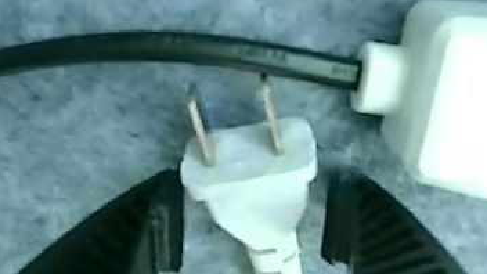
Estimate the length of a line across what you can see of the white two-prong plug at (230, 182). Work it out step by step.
Physical size: about 2.2 cm
Endpoints: (180, 176), (307, 192)
Size in the image = sqrt((307 - 180)^2 + (192 - 176)^2) = 128 px
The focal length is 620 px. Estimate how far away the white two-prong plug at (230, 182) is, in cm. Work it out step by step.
Depth = focal length * physical size / size in the image = 620 * 2.2 / 128 = 10.7 cm
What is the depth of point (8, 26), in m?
0.111
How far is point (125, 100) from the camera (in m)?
0.117
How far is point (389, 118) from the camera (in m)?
0.107
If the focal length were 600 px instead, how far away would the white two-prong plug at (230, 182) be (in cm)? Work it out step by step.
Depth = focal length * physical size / size in the image = 600 * 2.2 / 128 = 10.3 cm
